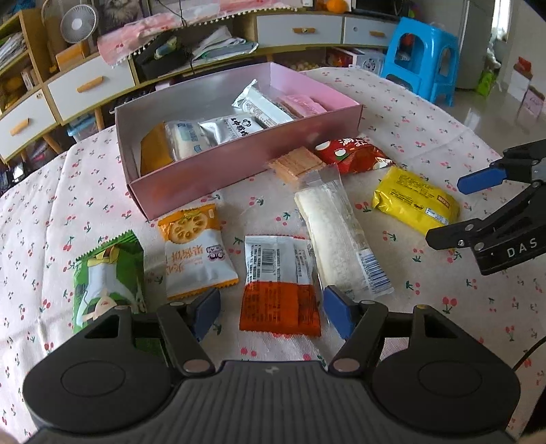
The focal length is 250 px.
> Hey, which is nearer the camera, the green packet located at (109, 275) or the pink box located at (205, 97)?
the green packet
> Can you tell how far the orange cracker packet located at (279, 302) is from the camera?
approximately 0.149 metres
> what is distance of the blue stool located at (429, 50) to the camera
approximately 0.795 metres
